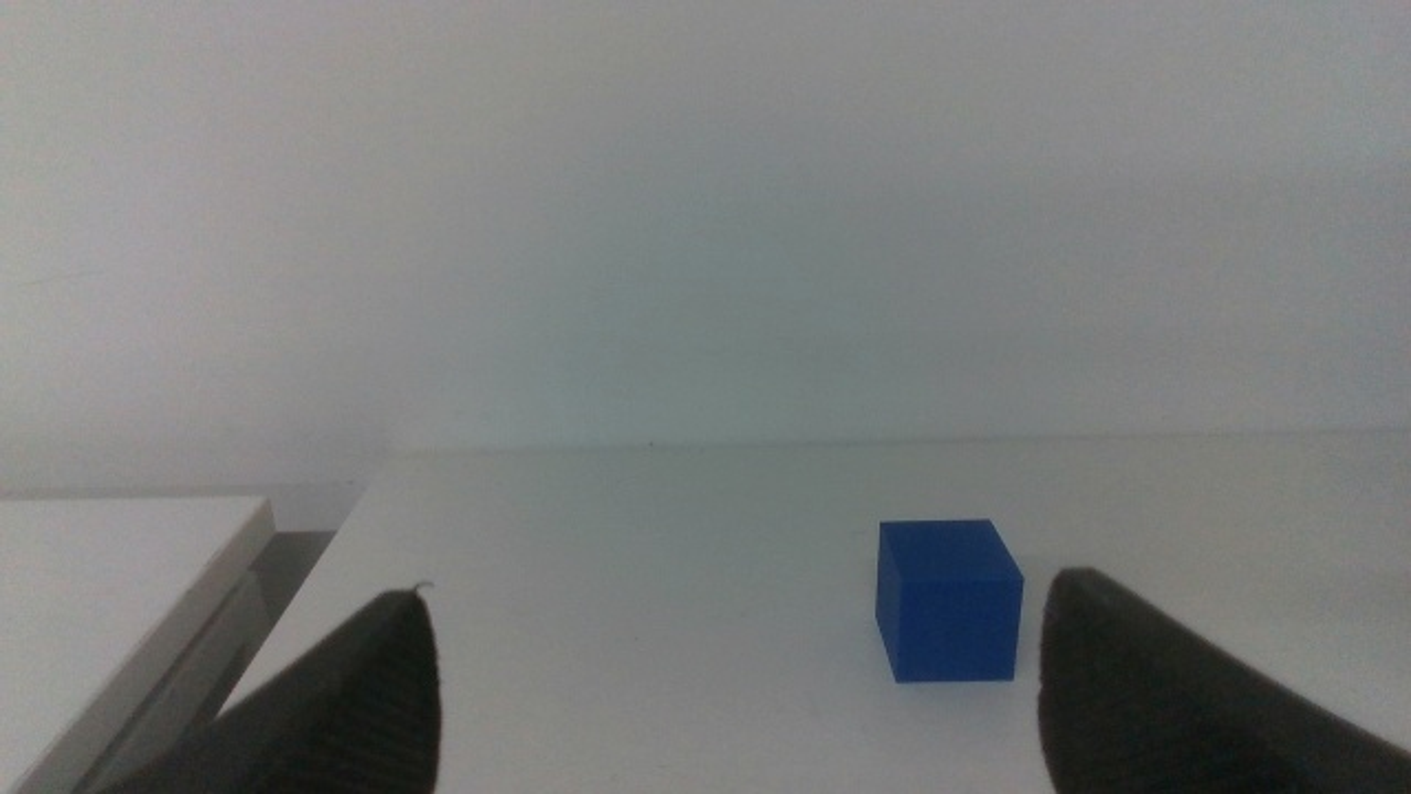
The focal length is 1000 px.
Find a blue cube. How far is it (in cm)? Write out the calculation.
Position in the image: (949, 572)
Endpoints: (949, 521), (949, 680)
Apparent size = 680 - 521 = 159 px
True size ~ 6.9 cm
Distance from the camera = focal length * true size / apparent size = 1000 * 6.9 / 159 = 43.4 cm
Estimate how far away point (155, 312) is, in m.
0.625
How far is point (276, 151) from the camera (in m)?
0.588
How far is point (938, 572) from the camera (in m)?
0.416
